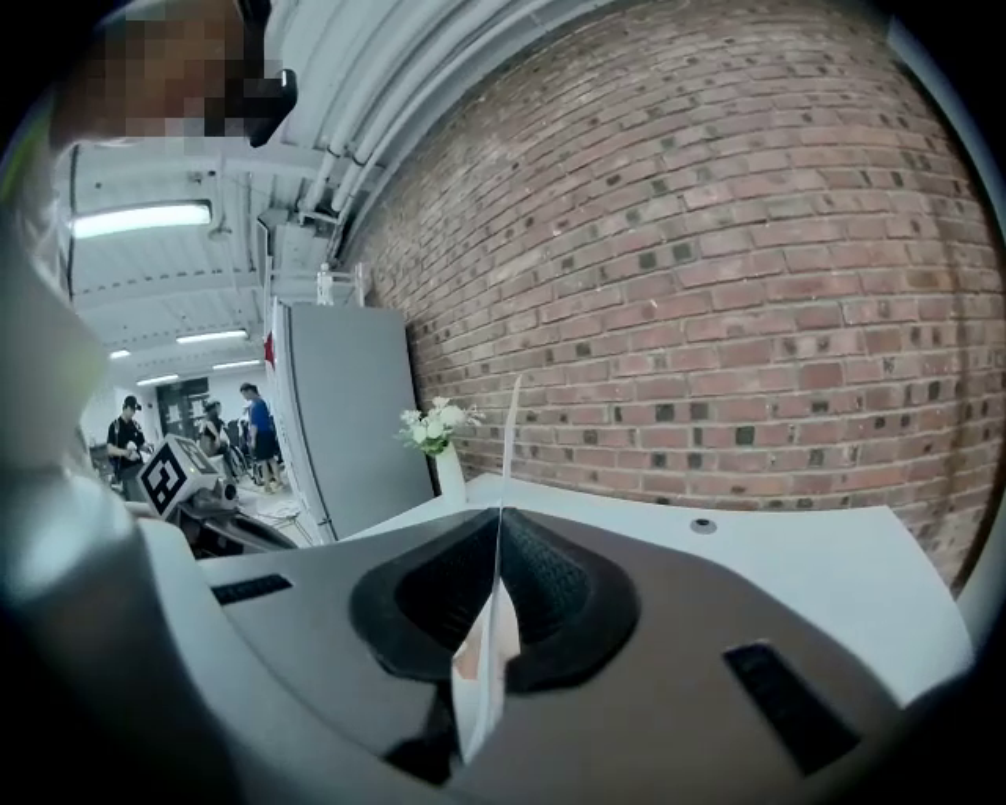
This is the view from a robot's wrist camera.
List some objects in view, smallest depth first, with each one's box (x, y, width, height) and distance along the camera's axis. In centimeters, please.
white flower bouquet: [399, 398, 85, 58]; 56.8 cm
white flower vase: [435, 443, 32, 65]; 65.6 cm

